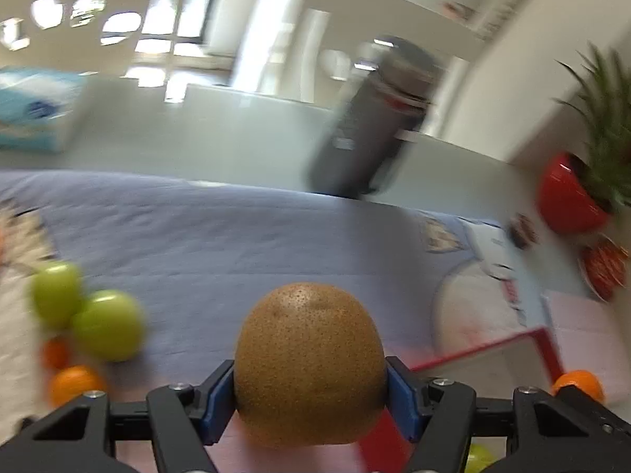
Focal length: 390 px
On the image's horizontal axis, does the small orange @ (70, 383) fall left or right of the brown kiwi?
left

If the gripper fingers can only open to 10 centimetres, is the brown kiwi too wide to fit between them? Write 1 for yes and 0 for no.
0

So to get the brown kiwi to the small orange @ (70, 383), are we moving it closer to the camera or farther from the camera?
farther

